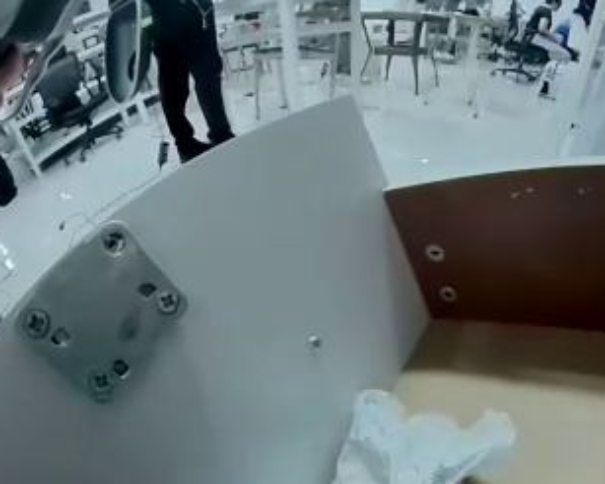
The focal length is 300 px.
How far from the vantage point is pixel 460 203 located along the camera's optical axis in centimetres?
14.2

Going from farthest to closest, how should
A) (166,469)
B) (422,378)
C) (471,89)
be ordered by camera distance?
(471,89) → (422,378) → (166,469)

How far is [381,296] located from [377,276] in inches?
0.47

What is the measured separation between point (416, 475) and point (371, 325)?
0.09 metres

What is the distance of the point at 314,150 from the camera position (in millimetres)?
150

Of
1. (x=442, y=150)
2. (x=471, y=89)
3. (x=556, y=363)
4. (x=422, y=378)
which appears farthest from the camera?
(x=471, y=89)

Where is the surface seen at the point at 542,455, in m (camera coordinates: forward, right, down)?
(0.075, 0.098, 0.089)

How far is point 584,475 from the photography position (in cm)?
5.6

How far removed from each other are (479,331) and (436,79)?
320.6 cm

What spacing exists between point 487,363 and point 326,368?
0.309ft

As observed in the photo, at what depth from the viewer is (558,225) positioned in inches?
4.20

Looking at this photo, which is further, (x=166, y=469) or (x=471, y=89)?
(x=471, y=89)

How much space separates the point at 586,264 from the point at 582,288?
0.050 feet

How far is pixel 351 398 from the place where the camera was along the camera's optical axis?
14.0cm

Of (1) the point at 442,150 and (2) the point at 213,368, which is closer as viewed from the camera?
(2) the point at 213,368

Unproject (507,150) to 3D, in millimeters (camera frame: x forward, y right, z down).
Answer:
(1382, 1015, -565)

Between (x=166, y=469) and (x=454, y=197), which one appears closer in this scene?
(x=166, y=469)

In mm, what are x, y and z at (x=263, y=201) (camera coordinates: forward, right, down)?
(130, -16, -16)

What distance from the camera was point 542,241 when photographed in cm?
11.5

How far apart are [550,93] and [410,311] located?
3.58 metres

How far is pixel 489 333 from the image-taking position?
0.504 feet

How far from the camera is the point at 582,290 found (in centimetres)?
10.7

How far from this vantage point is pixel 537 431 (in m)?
0.09
